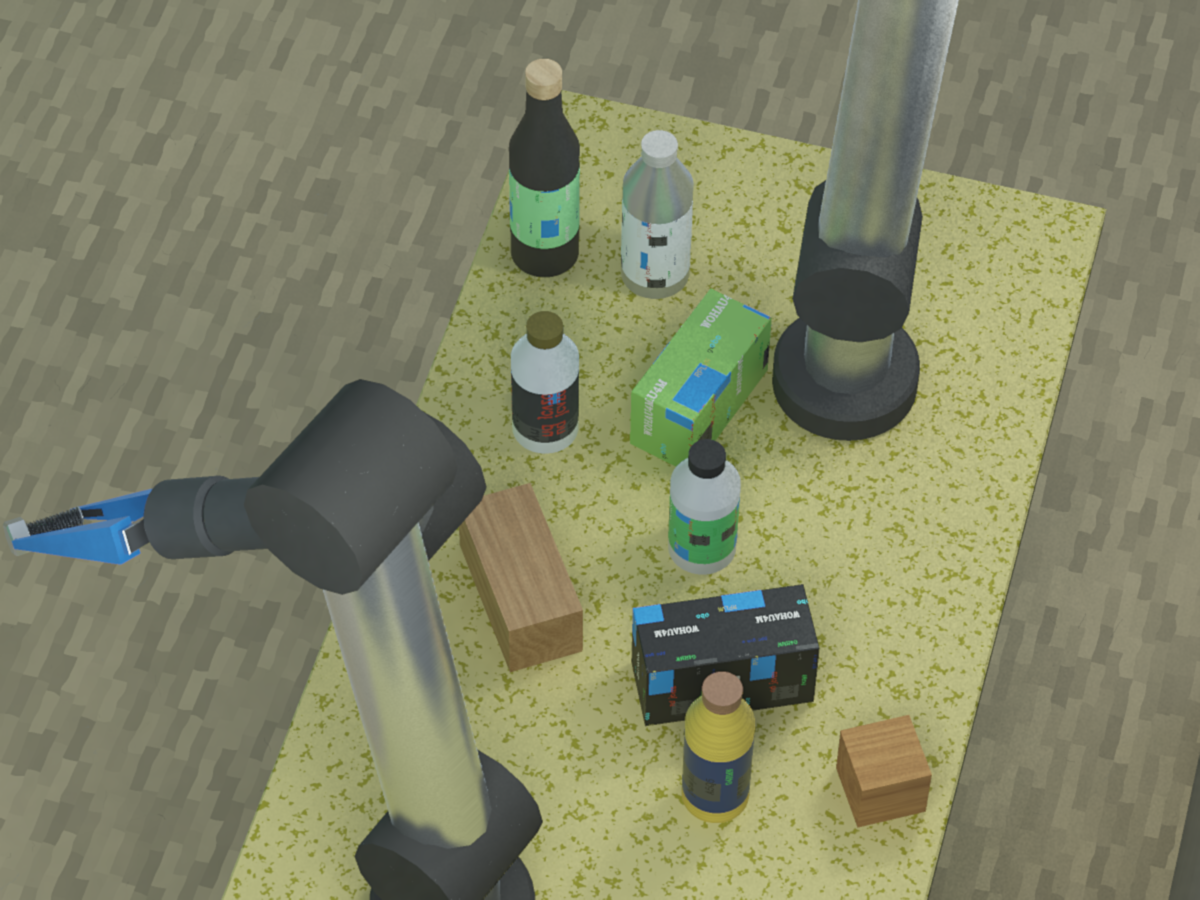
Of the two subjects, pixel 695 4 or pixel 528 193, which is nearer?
pixel 528 193

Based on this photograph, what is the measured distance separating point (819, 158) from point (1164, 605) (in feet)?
2.74

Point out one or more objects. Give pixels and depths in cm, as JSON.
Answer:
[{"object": "block", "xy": [522, 579], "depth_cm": 281.8}]

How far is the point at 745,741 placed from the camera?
2676mm

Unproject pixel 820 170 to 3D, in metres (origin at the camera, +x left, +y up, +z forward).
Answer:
(-0.196, 0.249, 3.152)

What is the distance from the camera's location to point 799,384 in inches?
116.81

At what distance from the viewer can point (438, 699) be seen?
95.99 inches

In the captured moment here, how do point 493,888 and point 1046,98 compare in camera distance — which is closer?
point 493,888

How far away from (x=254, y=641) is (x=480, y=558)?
0.94m

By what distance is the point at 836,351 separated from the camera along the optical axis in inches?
114.91

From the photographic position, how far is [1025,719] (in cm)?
367.1

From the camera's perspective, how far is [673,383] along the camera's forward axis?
2918 mm

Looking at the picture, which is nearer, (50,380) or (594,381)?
(594,381)

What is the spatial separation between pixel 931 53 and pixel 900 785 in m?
0.56

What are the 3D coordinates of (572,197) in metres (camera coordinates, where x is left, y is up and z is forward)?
(0.023, 0.214, 3.008)

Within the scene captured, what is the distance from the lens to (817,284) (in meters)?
2.83

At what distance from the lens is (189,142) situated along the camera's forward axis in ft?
13.53

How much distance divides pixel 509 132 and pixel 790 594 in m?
1.46
